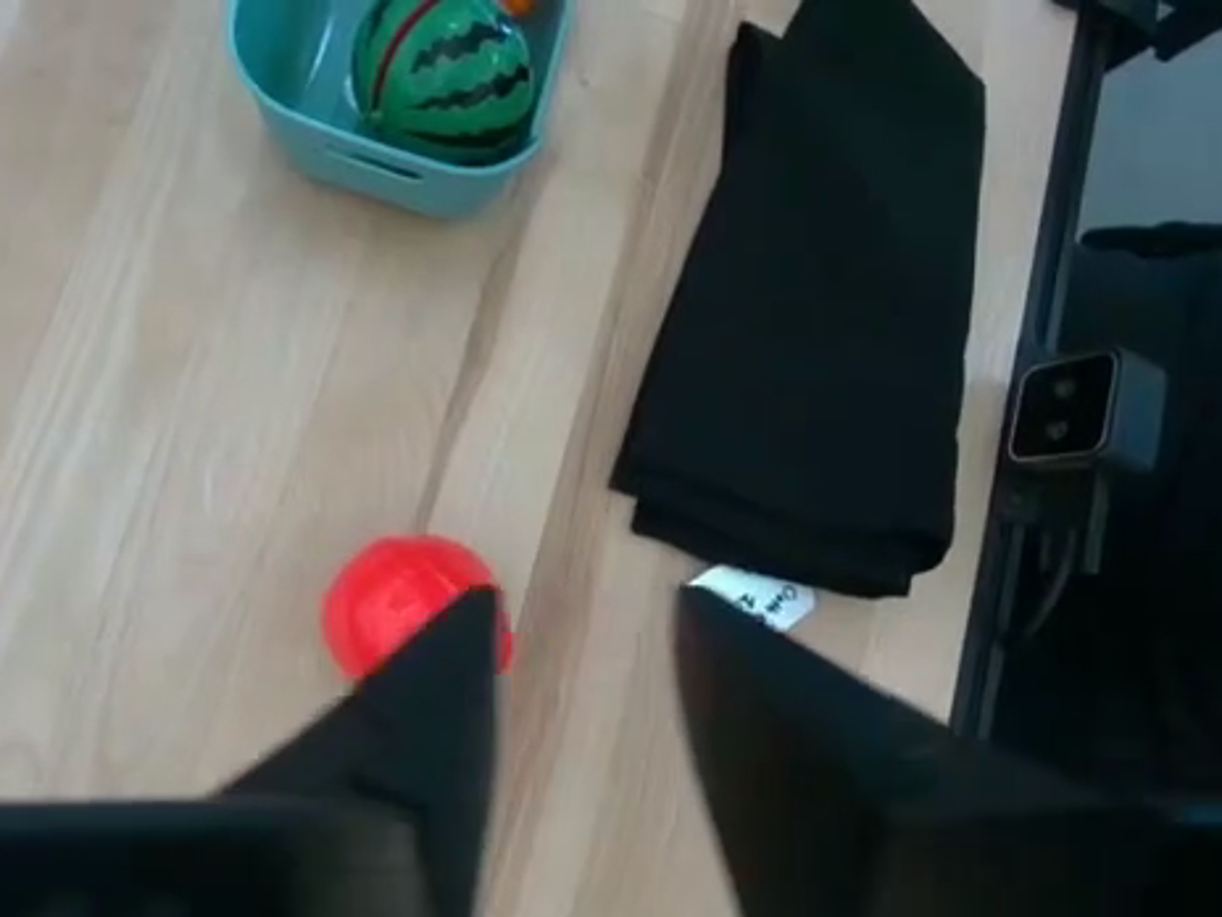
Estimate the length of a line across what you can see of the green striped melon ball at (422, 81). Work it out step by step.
Physical span ≈ 6.1 cm
Edges: (354, 81), (538, 81)
Span in the image = 538 − 354 = 184 px
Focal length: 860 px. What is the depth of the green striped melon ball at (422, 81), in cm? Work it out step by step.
Depth = focal length × physical span / span in the image = 860 × 6.1 / 184 = 28.5 cm
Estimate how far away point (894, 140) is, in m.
0.347
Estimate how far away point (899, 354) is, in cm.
34.4
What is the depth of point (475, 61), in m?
0.275
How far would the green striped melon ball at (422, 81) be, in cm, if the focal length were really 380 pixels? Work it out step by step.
Depth = focal length × physical span / span in the image = 380 × 6.1 / 184 = 12.6 cm
